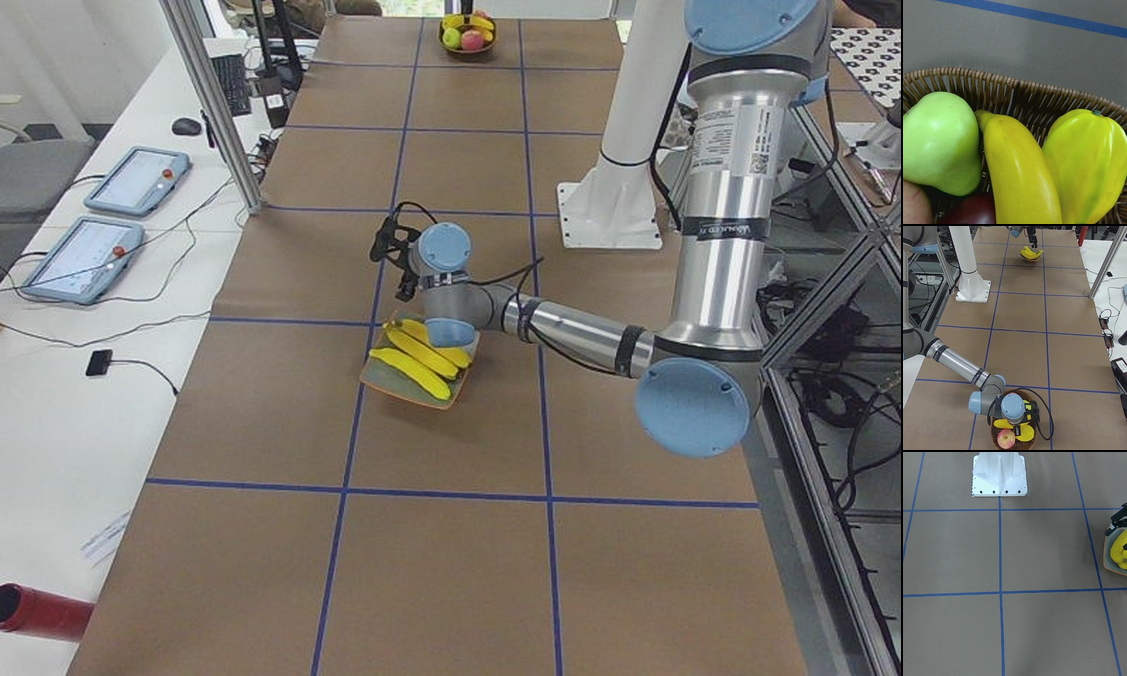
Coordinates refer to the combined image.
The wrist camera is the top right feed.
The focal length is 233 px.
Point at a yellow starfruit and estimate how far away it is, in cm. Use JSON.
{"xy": [1089, 162], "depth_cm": 15.3}
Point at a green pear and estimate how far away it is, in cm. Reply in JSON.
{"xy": [934, 142], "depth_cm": 15.9}
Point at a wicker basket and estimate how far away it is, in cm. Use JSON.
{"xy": [965, 80], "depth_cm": 19.4}
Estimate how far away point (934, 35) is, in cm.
23.6
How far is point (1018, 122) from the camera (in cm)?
16.8
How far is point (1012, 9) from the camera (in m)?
0.24
